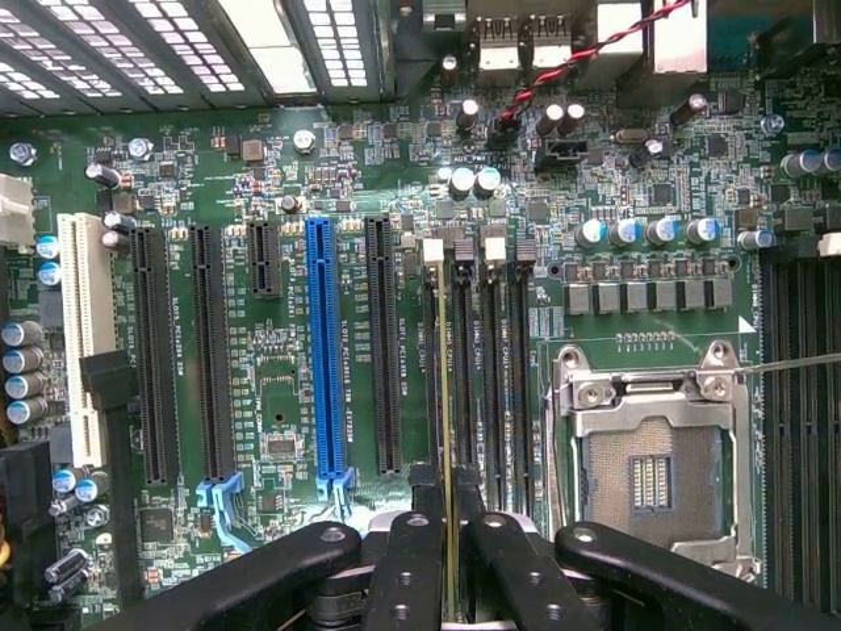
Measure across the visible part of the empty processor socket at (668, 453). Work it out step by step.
True span ≈ 6.8 cm
Edge pixels: (571, 457), (749, 451)
Apparent span = √((749 − 571)² + (457 − 451)²) = 178 px
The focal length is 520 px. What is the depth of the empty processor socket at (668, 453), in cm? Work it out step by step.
Depth = focal length × true span ÷ apparent span = 520 × 6.8 ÷ 178 = 19.9 cm
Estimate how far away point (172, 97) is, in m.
0.17
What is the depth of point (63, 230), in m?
0.17
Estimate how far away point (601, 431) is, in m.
0.19
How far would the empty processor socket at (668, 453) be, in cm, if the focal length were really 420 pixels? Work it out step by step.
Depth = focal length × true span ÷ apparent span = 420 × 6.8 ÷ 178 = 16.0 cm
